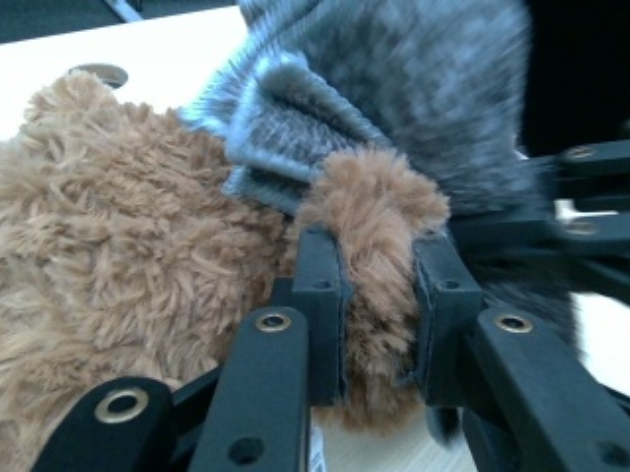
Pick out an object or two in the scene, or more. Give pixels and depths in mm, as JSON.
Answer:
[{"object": "grey knit sleeve", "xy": [278, 138], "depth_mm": 123}, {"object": "bear", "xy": [377, 295], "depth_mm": 84}]

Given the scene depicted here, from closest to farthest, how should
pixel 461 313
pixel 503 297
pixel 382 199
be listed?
pixel 461 313, pixel 382 199, pixel 503 297

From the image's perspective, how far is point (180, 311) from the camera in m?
0.120

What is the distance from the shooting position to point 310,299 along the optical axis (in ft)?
0.248

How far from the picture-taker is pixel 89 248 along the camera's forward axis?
11.7cm

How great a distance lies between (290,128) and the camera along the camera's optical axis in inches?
4.90

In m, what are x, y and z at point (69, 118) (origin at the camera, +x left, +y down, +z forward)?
(0.074, -0.036, 0.131)

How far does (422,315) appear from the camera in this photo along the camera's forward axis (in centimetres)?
8.1

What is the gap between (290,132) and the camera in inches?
4.89

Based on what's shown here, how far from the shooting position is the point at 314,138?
125 millimetres

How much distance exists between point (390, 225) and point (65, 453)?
0.069 m

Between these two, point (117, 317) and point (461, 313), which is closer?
point (461, 313)

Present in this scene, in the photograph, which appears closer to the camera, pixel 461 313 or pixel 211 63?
pixel 461 313

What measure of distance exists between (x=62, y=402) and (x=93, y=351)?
0.013 metres

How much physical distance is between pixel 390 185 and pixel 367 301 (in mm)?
29

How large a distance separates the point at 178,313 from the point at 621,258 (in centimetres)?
11.2

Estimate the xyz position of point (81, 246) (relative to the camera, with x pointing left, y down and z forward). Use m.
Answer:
(0.062, 0.003, 0.116)

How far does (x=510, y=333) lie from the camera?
66 mm
